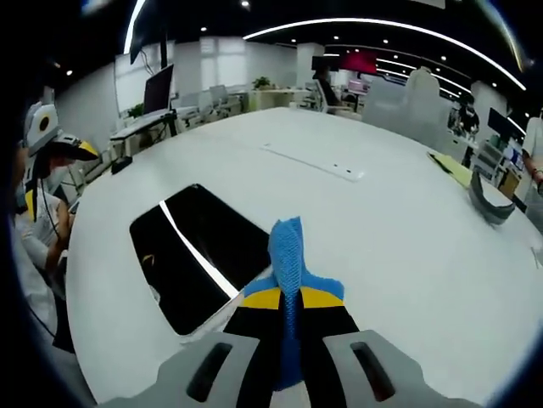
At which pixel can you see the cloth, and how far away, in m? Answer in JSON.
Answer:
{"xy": [287, 263], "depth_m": 0.117}

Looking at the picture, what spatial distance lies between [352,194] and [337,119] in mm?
657

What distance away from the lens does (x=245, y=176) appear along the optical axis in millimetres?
337

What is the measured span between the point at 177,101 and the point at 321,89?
3.70 meters

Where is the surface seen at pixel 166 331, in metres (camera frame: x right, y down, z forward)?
(-0.116, 0.123, 0.120)

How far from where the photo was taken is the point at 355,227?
0.23 meters

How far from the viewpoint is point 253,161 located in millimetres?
386

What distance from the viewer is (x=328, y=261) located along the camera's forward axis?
0.630 feet

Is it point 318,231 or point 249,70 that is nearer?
point 318,231

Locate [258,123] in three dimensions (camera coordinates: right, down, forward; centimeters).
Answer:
(-10.0, -35.1, 68.1)

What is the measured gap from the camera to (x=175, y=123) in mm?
776

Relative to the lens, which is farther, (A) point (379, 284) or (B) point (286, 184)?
(B) point (286, 184)

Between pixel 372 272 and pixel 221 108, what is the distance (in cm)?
444.4

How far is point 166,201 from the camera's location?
27.5cm

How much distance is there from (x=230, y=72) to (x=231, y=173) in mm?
5225

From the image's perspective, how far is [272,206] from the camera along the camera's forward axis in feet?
0.87

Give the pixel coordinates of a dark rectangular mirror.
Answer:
(199, 256)

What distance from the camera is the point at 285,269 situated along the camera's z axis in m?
0.12

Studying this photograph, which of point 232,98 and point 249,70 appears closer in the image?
point 232,98
